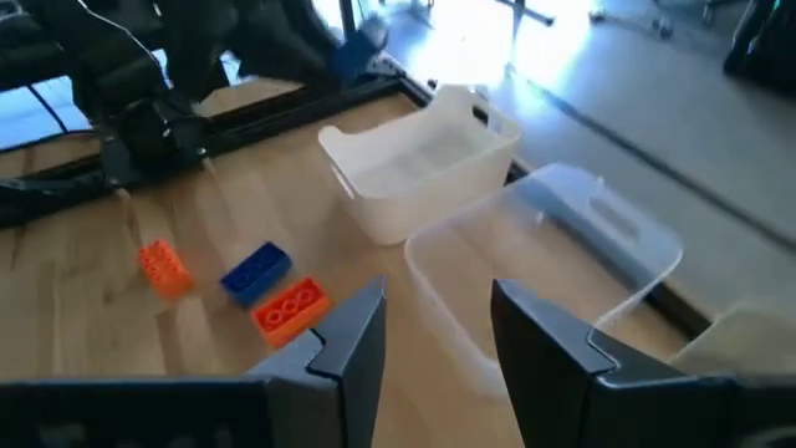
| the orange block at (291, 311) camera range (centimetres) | 37 |
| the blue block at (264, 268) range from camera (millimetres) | 399 |
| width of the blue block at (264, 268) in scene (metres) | 0.04 |
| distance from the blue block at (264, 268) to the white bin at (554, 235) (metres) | 0.31 |
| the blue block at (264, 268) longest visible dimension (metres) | 0.06 |
